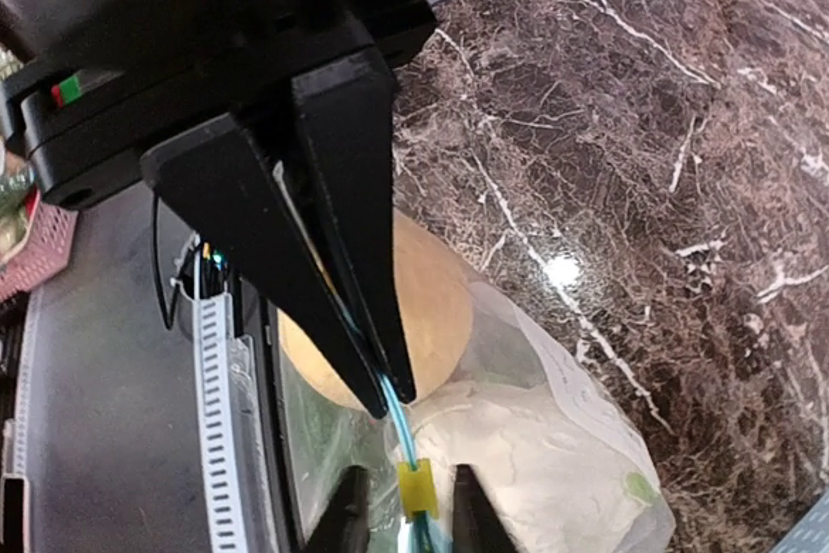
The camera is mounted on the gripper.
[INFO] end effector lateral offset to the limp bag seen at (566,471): right: 5 cm
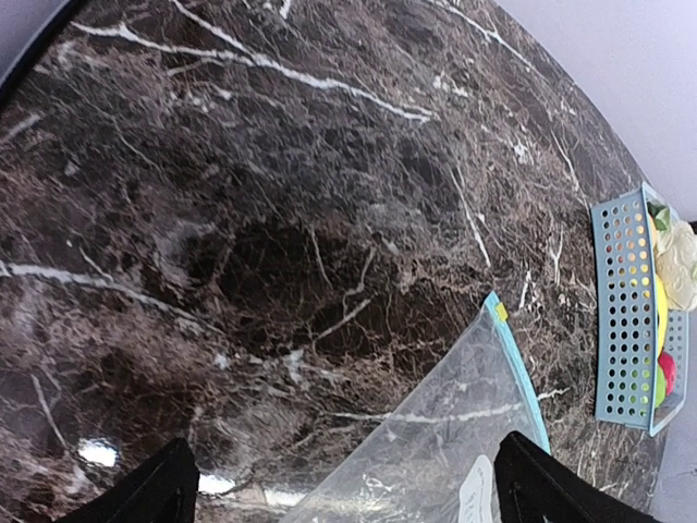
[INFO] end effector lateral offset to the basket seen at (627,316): right: 33 cm
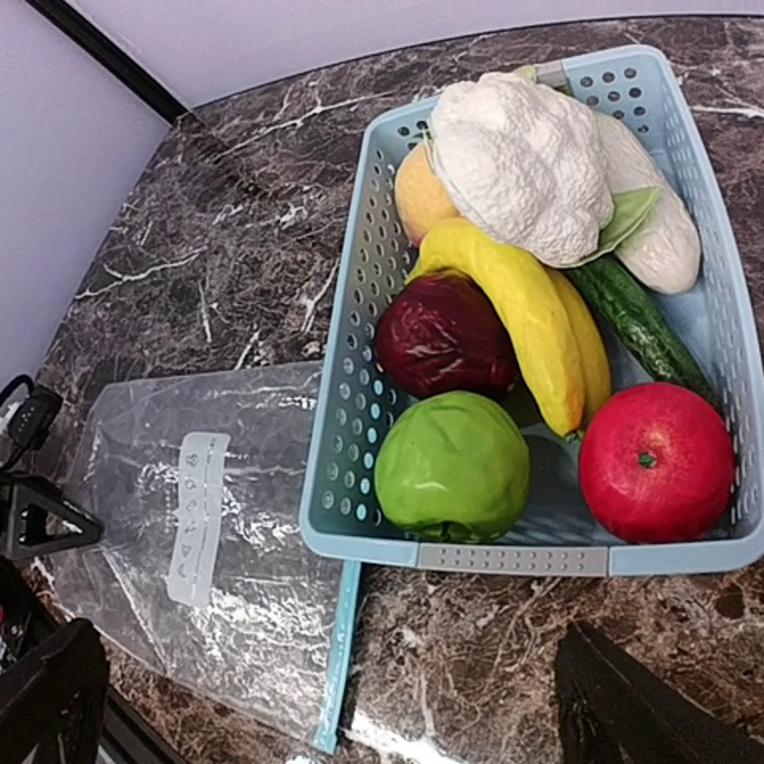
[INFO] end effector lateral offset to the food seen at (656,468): right: 13 cm
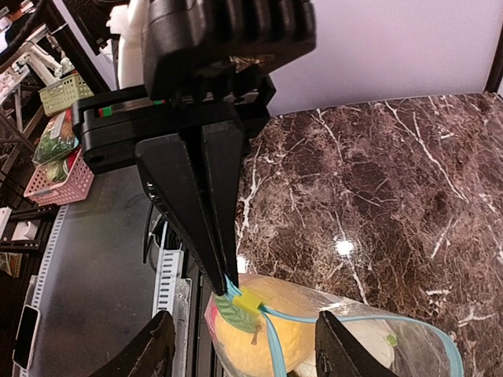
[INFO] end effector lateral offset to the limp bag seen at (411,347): right: 22 cm
